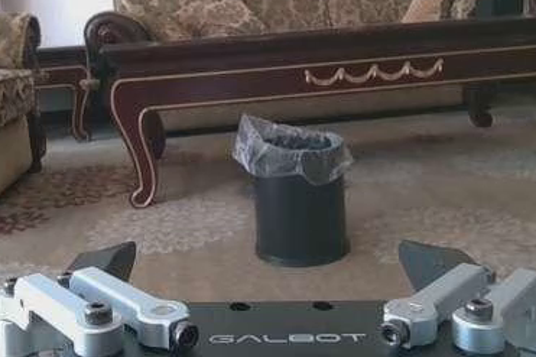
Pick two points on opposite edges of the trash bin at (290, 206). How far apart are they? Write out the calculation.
Physical size ≈ 33.6 cm
Edge pixels: (288, 265), (293, 127)
Size in pixels = √((293 - 288)² + (265 - 127)²) = 138 px
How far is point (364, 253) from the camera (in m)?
1.32
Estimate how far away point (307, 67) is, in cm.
180.1
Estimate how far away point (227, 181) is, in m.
2.05
